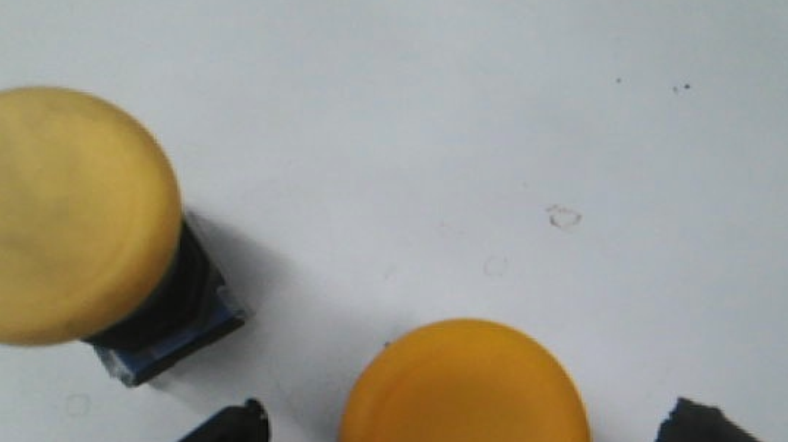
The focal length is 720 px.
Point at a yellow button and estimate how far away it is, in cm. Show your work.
Position in the image: (88, 188)
Opposite edges: (90, 95), (90, 334)
Size in pixels = 334 - 95 = 239 px
Physical size ≈ 3.5 cm
Distance from the camera = focal length * physical size / size in pixels = 720 * 3.5 / 239 = 10.5 cm
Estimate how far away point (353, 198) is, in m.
0.187
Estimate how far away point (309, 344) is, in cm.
17.9
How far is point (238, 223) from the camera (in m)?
0.182
